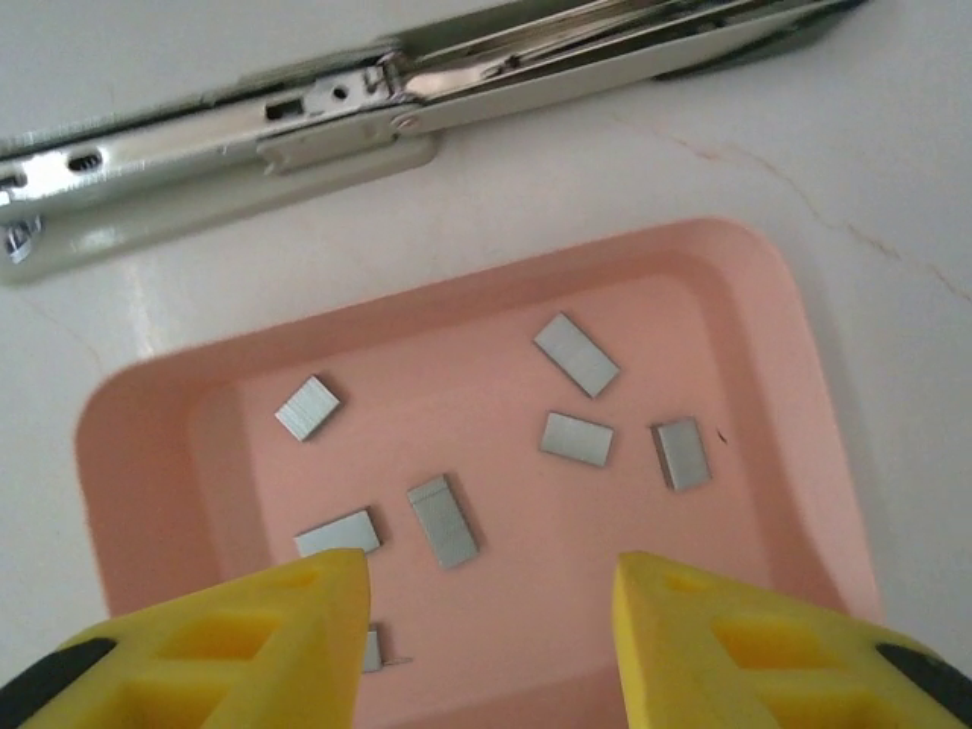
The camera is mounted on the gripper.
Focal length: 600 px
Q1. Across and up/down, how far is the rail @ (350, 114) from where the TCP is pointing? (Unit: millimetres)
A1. left: 38mm, up: 61mm

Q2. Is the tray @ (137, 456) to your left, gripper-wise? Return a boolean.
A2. true

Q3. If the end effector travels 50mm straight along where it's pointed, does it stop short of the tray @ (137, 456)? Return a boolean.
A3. true

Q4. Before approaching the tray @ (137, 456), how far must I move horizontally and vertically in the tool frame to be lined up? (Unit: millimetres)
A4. left: 95mm, down: 22mm

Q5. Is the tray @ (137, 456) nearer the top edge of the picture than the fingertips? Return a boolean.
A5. true

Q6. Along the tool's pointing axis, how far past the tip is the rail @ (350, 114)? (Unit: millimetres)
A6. 102mm

